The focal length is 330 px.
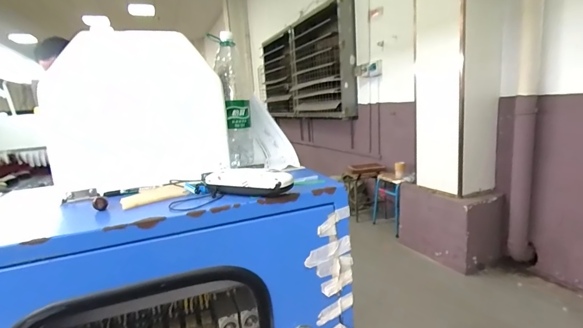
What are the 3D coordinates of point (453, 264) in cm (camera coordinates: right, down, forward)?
(117.7, 73.0, 238.1)

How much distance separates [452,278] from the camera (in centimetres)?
237.6

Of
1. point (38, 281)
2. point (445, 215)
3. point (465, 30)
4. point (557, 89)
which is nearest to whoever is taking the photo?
point (38, 281)

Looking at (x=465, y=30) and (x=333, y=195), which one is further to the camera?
(x=465, y=30)

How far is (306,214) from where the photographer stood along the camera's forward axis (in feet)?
1.821

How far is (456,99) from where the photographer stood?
2342mm

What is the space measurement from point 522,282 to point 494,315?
0.453 meters

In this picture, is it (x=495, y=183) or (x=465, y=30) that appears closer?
(x=465, y=30)

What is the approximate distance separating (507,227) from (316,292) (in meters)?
2.430

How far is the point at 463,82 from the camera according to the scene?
7.420 feet

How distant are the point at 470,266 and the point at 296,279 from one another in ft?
7.414

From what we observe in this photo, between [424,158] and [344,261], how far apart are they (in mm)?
2307

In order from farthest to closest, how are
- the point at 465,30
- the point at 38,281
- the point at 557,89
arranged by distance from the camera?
the point at 465,30
the point at 557,89
the point at 38,281

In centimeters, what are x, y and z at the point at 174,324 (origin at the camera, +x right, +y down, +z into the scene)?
(-22.6, 31.0, 63.3)

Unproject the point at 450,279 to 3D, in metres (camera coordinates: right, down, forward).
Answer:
(1.149, 0.837, 2.373)

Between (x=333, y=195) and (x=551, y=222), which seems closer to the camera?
(x=333, y=195)

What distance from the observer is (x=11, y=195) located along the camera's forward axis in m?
0.750

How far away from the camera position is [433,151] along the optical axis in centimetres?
260.9

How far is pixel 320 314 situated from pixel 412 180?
7.943 feet

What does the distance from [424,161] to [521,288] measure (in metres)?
1.099

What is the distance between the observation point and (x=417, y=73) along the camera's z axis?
252.8 cm

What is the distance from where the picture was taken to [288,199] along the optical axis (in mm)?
539

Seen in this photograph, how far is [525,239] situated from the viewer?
2365 millimetres
